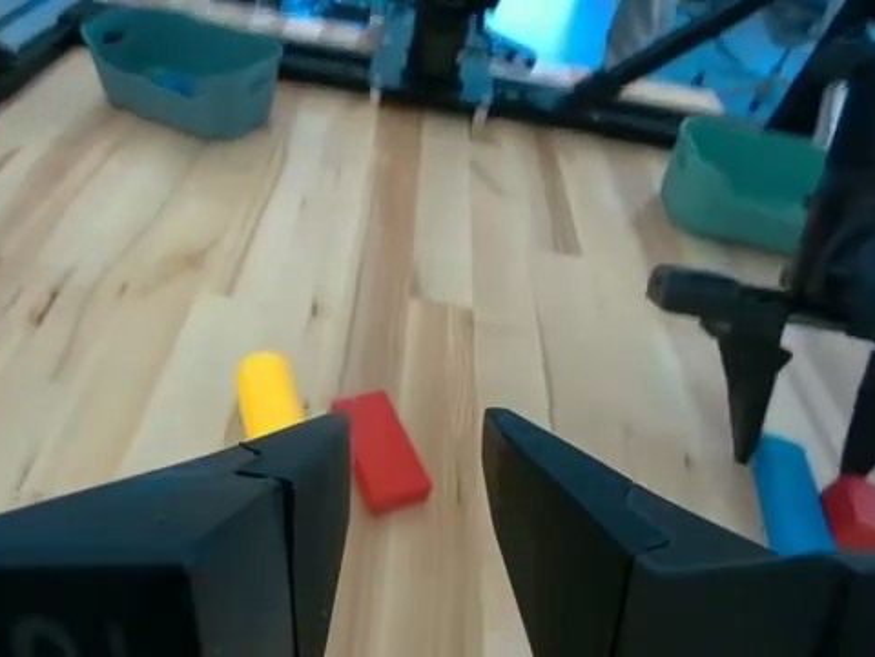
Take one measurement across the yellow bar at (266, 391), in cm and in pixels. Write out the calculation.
True size ≈ 2.9 cm
Endpoints: (238, 400), (294, 383)
Size in pixels = √((294 - 238)² + (400 - 383)²) = 59 px
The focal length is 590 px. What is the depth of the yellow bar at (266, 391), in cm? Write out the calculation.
Distance = focal length × true size / size in pixels = 590 × 2.9 / 59 = 29.0 cm
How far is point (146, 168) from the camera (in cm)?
45.7
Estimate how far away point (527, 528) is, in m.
0.083
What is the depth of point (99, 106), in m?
0.514
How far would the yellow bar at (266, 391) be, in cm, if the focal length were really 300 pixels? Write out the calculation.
Distance = focal length × true size / size in pixels = 300 × 2.9 / 59 = 14.7 cm
